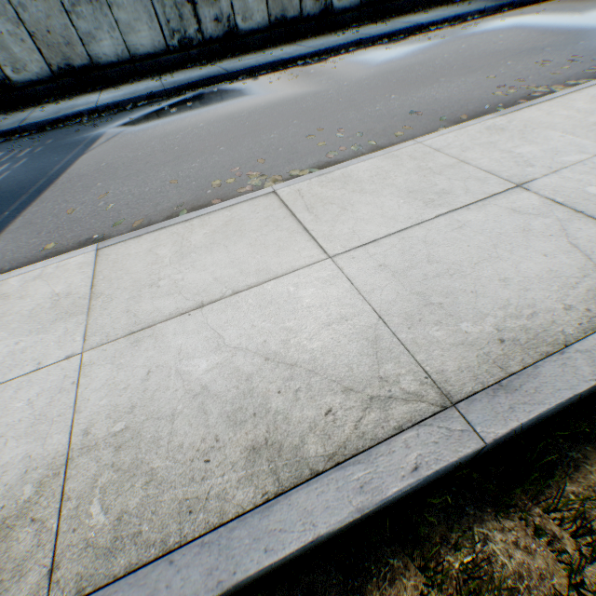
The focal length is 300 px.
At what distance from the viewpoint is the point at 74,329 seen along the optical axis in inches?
86.7

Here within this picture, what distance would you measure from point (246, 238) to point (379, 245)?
3.83 ft

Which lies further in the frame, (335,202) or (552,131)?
(552,131)

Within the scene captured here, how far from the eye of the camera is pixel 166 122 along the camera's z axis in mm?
6629

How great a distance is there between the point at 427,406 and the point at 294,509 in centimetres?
78

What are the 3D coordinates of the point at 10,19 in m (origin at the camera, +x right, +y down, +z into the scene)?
(-8.10, -7.86, 8.40)

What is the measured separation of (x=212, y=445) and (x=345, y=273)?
1.40 meters

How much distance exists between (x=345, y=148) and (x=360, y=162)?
1.00 meters

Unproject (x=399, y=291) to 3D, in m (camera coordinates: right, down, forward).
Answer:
(0.69, -0.05, 2.01)

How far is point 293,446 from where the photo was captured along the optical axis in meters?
1.43

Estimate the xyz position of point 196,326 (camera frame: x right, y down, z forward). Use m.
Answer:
(-0.69, 0.20, 2.05)

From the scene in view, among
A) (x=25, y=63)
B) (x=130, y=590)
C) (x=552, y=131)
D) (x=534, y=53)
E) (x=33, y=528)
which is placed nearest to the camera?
(x=130, y=590)

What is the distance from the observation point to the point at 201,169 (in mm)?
4492

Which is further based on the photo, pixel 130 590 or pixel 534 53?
pixel 534 53

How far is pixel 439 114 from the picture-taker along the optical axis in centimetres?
465

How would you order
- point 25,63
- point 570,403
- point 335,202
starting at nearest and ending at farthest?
point 570,403
point 335,202
point 25,63

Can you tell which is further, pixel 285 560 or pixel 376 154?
pixel 376 154

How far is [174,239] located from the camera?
2.85 metres

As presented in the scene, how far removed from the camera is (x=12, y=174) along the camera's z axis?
5621mm

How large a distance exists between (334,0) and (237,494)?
1523 centimetres

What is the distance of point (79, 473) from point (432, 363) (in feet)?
6.22

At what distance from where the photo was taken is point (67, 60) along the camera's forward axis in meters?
9.32

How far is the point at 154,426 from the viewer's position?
160 centimetres
